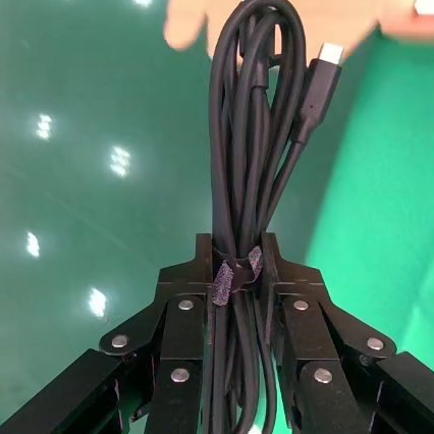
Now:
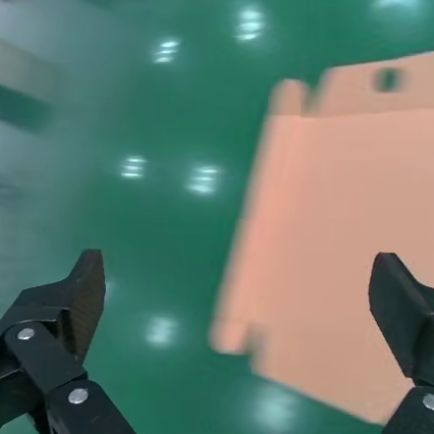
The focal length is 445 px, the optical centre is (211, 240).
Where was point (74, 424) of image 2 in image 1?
on the gripper
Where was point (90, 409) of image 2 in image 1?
on the gripper
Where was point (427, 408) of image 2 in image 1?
on the gripper
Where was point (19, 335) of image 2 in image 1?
on the gripper
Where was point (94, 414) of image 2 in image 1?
on the gripper
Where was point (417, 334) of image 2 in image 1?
on the gripper
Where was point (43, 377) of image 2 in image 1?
on the gripper
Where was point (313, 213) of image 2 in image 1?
out of view
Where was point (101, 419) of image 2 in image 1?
on the gripper
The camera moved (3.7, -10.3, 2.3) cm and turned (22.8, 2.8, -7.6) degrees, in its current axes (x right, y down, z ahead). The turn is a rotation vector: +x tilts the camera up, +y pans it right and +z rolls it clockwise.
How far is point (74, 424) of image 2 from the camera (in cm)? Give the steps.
Match in image 1: it moves with the camera, so can't triangulate
Estimated depth ≈ 8.1 cm
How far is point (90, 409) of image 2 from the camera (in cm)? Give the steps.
Match in image 1: it moves with the camera, so can't triangulate
Estimated depth ≈ 8.5 cm
